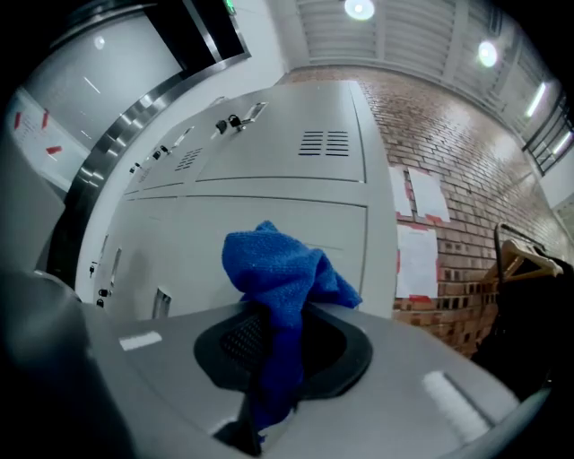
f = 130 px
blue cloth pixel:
[279, 288]
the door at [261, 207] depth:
0.147 m.
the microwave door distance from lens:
Microwave door not found.
